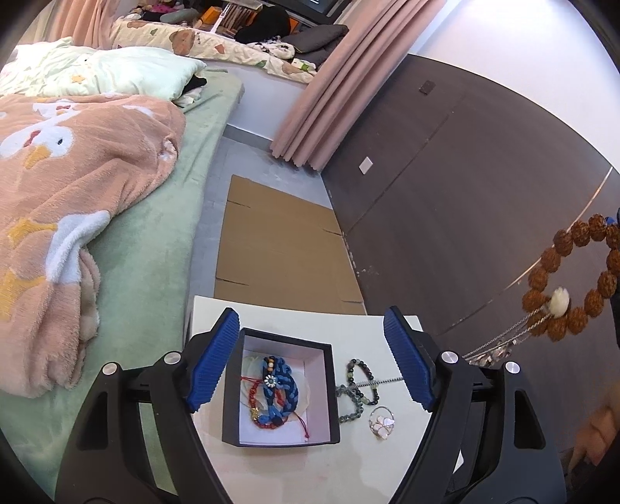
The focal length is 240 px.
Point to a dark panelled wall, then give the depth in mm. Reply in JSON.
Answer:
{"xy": [464, 185], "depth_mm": 783}

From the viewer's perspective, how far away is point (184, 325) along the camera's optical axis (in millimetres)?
252

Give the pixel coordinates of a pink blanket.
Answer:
(70, 185)

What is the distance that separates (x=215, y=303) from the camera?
278mm

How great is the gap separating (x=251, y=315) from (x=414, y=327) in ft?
1.13

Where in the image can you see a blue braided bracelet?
[279, 391]

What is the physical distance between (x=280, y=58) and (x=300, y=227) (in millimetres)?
1196

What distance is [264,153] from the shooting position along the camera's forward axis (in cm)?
160.8

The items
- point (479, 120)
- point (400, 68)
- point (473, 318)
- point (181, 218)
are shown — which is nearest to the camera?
point (181, 218)

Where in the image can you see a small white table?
[301, 470]

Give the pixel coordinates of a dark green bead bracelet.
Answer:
(358, 406)

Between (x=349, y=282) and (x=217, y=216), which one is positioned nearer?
(x=217, y=216)

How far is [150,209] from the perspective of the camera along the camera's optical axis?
31.1cm

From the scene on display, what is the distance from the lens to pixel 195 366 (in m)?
0.07

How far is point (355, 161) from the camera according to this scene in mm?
1470

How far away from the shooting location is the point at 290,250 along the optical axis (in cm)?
111.1

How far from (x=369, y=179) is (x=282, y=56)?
1046 mm

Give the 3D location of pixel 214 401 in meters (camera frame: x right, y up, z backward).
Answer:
(-0.101, -0.161, -0.199)

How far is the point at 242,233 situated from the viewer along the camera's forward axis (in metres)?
1.02

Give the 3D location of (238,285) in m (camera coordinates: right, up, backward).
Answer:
(-0.265, -0.135, -0.845)

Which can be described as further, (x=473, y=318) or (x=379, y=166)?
(x=379, y=166)

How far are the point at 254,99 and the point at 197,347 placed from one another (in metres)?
1.66

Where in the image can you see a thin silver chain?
[514,338]
